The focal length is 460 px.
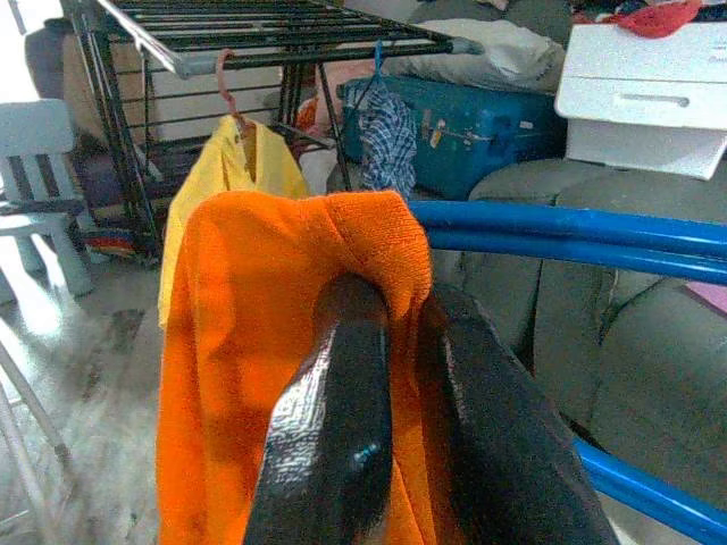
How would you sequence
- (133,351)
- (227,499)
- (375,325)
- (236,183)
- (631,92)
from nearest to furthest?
1. (375,325)
2. (227,499)
3. (236,183)
4. (631,92)
5. (133,351)

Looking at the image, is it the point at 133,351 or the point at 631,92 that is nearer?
the point at 631,92

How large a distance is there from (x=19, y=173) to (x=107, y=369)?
0.742 meters

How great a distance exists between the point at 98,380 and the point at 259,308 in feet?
4.016

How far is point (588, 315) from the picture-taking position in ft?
2.857

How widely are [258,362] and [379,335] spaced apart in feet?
0.177

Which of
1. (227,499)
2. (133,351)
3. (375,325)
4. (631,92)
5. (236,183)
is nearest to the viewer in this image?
(375,325)

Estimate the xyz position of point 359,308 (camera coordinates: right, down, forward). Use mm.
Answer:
(-1, 6, 77)

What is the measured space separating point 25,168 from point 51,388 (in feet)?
2.437

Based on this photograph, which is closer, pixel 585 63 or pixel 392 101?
pixel 392 101

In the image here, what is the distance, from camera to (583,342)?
89.8 cm

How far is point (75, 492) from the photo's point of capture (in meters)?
0.875

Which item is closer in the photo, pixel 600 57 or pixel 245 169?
pixel 245 169

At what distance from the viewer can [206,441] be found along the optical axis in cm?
11.8

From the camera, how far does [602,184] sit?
89.2 cm

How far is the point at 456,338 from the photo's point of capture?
72mm

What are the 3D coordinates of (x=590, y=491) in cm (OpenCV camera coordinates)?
(2.7, 2.7, 5.5)

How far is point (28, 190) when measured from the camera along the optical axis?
4.718ft

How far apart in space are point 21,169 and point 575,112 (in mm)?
1575

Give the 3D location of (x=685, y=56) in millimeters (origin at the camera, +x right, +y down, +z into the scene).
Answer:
(608, -410, 870)

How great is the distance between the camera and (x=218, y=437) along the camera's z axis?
116 mm

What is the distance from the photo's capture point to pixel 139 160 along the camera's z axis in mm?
1159

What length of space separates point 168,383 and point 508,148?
1.073m
